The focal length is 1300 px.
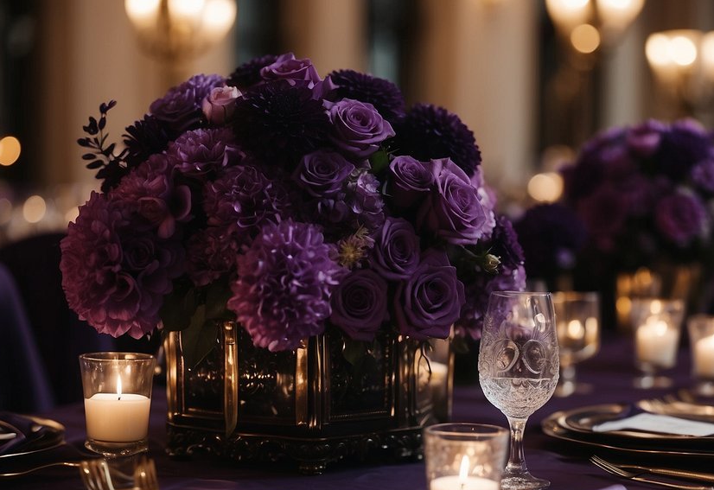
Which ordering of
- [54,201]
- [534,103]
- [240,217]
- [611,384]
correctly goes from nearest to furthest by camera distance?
[240,217]
[611,384]
[54,201]
[534,103]

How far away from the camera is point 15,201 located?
7.37 m

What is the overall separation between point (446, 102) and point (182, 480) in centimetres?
1047

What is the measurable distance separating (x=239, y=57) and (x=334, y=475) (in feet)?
28.6

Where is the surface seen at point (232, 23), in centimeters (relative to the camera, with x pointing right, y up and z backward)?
(-92, 165, -976)

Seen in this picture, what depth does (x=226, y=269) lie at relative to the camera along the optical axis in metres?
1.45

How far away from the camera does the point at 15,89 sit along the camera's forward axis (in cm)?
852

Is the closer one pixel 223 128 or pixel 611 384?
pixel 223 128

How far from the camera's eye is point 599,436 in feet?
5.37

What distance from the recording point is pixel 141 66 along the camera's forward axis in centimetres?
888

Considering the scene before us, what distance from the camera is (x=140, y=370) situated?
1554mm

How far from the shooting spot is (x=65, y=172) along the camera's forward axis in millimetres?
8519

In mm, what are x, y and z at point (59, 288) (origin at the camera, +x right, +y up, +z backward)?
(-625, -91, -2732)

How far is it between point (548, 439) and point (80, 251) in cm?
68

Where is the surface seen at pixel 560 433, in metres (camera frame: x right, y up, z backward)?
(0.27, -0.25, -1.69)

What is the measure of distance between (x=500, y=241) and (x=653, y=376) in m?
0.83

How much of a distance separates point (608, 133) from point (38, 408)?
138 cm

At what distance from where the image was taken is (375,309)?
1.43m

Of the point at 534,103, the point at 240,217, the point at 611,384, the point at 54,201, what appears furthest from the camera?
the point at 534,103

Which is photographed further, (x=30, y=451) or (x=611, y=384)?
(x=611, y=384)

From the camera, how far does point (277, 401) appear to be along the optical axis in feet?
4.94

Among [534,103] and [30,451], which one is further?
[534,103]

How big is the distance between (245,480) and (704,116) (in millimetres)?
15386
